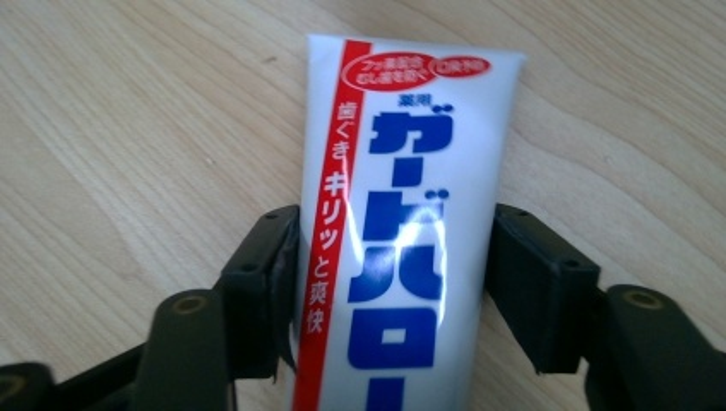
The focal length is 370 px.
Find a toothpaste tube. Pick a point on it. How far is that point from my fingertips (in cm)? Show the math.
Where the fingertips would meet: pixel (391, 234), depth ≈ 11.2 cm
Toothpaste tube: pixel (410, 100), depth ≈ 8.4 cm
Forward = object depth − fingertip depth = 8.4 − 11.2 = -2.8 cm
Right of the fingertips ≈ 0.2 cm
Down from the fingertips ≈ -3.2 cm
Straight-line distance = √(forward² + right² + down²) = √((-2.8)² + 0.2² + (-3.2)²) = 4.3 cm
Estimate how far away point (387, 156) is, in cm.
8.2
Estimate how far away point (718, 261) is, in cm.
11.1
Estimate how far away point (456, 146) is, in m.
0.082
